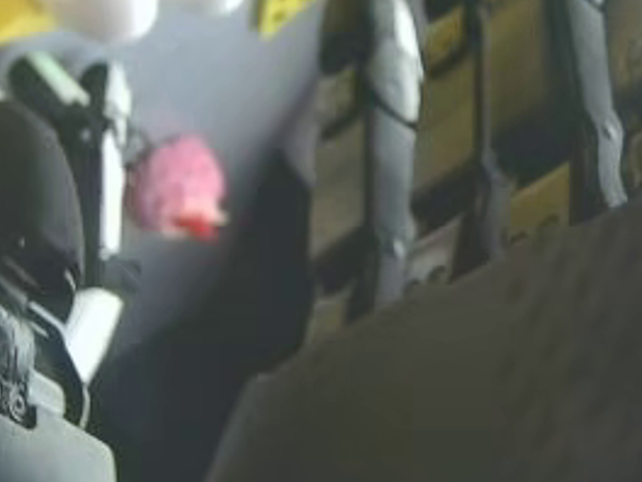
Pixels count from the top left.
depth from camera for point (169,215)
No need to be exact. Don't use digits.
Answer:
Fifty-four centimetres
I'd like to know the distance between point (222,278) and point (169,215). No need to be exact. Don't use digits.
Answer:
Thirty-six centimetres
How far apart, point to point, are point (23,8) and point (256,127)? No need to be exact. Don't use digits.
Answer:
Thirty-two centimetres
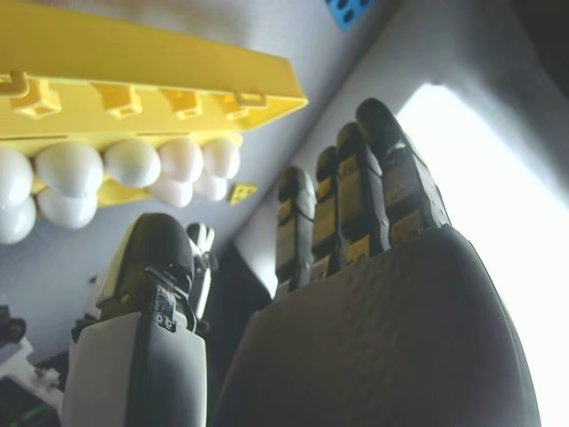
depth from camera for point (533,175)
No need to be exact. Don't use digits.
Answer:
Thirty centimetres
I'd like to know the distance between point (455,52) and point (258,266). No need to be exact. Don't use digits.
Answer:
Fifty-three centimetres
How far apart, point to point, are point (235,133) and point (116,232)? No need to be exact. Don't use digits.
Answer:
Twenty-two centimetres
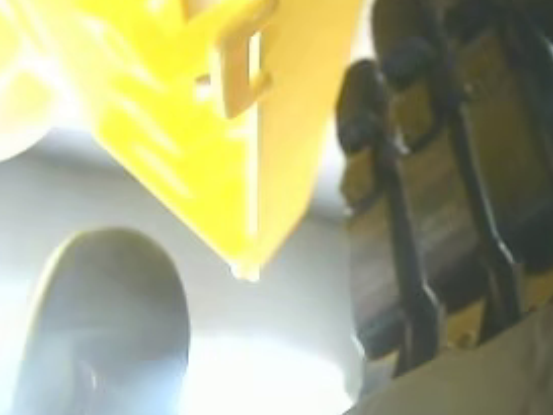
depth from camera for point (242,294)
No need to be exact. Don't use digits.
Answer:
Forty-six centimetres
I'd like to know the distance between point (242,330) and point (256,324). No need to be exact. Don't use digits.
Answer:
One centimetre
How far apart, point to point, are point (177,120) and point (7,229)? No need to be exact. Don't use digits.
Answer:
Thirty centimetres
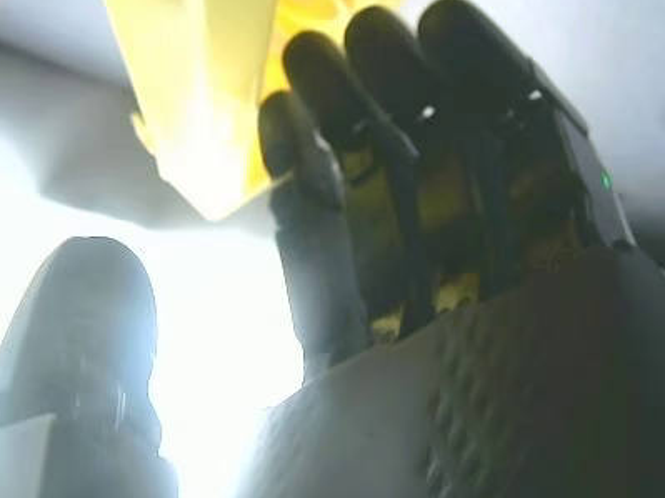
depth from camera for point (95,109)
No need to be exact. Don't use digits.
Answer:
Fifty-two centimetres
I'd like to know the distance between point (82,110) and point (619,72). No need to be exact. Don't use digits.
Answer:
Forty-five centimetres
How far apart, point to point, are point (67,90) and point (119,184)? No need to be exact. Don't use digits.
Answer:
Ten centimetres
